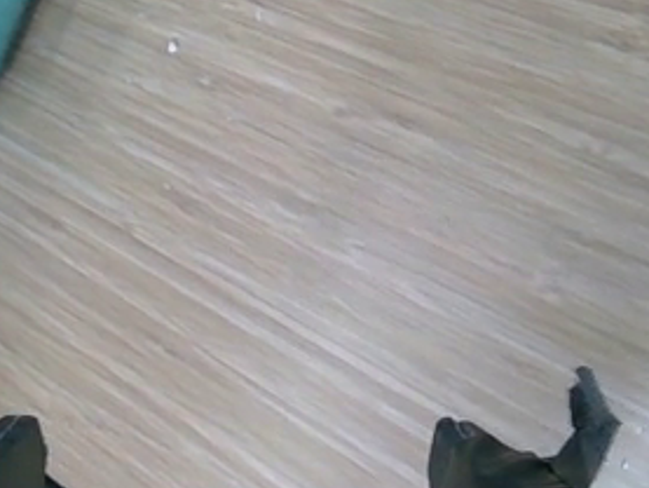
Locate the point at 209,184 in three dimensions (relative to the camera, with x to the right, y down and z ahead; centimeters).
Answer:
(-5.0, -2.5, 39.7)

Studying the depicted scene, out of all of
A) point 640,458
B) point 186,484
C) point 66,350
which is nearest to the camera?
point 640,458

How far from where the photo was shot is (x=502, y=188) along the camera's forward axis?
0.336 meters

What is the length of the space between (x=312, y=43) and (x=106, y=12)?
0.370 ft

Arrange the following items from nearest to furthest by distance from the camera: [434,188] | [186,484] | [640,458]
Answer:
[640,458] < [434,188] < [186,484]

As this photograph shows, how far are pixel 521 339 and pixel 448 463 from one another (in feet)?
0.644

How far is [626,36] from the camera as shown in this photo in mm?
320

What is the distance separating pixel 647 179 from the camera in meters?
0.314

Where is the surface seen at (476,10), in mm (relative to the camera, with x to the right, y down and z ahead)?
(54, -83, 344)

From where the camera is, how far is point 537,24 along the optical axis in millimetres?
334

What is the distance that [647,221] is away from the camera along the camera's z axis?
1.027ft

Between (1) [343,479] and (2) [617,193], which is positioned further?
(1) [343,479]

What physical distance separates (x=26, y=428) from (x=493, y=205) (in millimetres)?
232

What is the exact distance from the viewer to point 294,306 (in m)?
0.375

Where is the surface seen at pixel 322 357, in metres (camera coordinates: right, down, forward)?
(-0.001, 0.046, 0.368)

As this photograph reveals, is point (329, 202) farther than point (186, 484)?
No

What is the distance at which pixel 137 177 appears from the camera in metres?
0.417

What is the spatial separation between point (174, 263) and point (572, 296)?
17.3 cm

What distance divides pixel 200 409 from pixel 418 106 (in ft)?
0.517

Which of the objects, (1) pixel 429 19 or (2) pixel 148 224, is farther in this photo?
(2) pixel 148 224

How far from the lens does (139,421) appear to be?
1.349 ft

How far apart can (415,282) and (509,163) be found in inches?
2.17

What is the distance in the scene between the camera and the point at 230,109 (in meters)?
0.393
